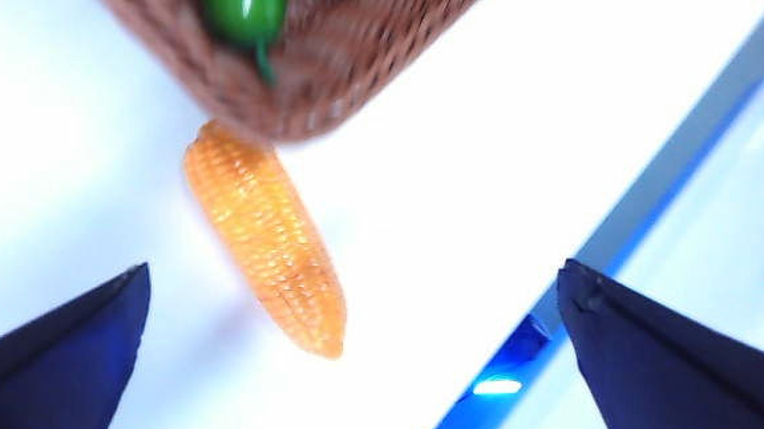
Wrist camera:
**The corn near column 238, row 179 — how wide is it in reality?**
About 3.9 centimeters, judging by the image.

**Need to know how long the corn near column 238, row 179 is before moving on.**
That's around 12.7 centimeters.

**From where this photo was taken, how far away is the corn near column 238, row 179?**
That's 27.4 centimeters.

